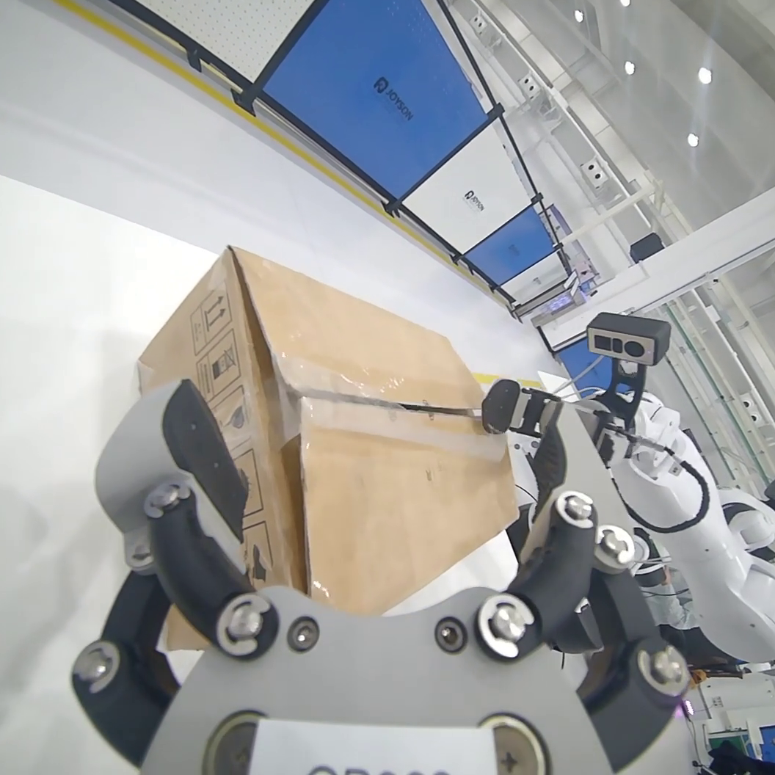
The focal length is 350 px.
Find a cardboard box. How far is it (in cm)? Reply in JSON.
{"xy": [371, 491], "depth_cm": 22.3}
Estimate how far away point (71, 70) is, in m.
1.136
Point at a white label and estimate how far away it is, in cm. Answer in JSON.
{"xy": [286, 746], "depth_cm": 4.6}
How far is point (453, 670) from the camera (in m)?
0.056
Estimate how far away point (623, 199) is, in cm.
500.9
